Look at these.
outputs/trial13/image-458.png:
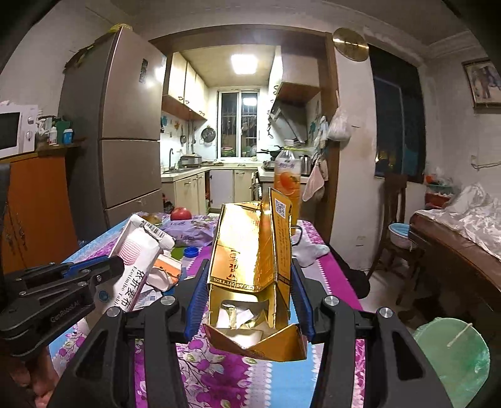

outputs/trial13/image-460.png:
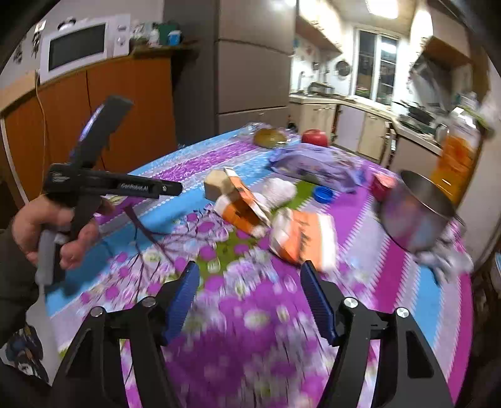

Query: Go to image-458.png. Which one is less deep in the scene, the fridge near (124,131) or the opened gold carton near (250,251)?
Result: the opened gold carton
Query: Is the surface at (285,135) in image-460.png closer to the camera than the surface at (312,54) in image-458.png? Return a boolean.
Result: true
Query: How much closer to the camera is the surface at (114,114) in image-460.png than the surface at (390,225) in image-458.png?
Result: 1.13 meters
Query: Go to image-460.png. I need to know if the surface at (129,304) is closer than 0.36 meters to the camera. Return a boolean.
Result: true
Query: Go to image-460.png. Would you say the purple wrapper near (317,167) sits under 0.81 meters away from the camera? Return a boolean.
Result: true
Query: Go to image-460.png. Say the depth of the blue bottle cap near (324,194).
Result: approximately 0.33 meters
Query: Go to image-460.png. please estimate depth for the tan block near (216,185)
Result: approximately 0.28 meters
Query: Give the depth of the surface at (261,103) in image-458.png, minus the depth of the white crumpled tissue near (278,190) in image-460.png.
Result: 2.96 meters
